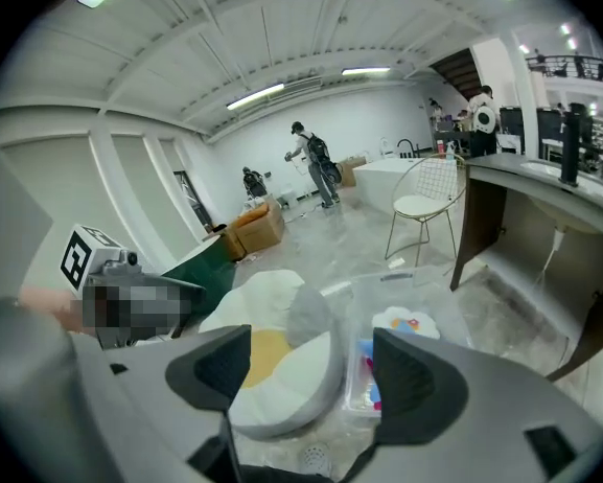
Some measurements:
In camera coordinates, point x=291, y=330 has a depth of 0.7 m.
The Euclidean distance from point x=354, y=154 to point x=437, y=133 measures 2.2 m.
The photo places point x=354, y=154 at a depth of 4.0 m.
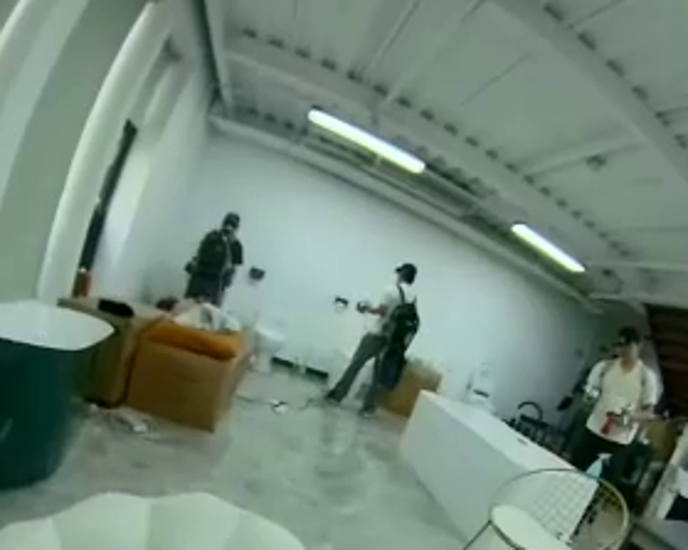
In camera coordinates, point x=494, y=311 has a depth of 5.2 m.
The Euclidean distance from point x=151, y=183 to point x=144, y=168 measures 0.2 m.
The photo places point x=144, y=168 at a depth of 3.1 m.
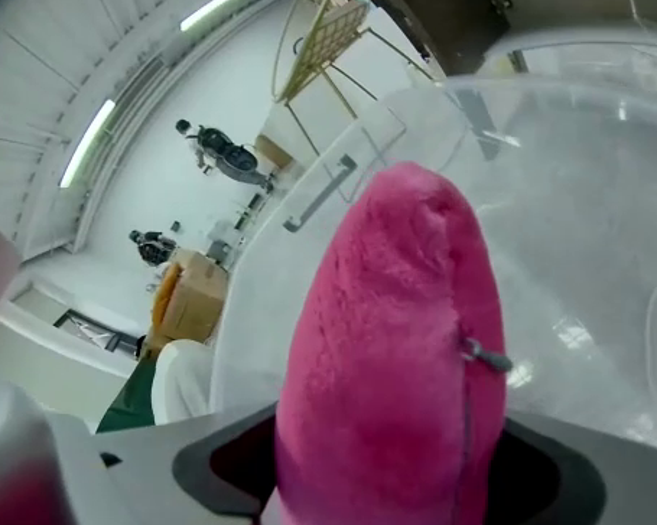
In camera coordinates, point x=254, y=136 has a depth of 3.8 m.
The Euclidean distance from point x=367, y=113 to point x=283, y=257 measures 0.3 m.
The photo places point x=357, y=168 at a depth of 0.4 m.
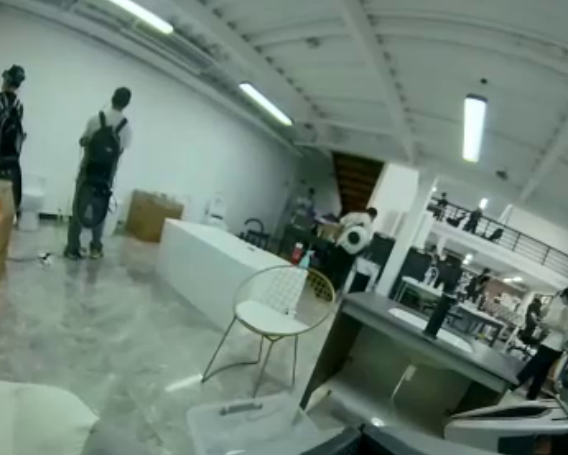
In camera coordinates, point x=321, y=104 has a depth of 4.2 m.
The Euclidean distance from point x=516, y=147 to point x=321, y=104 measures 3.0 m.
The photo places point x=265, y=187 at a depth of 6.2 m.
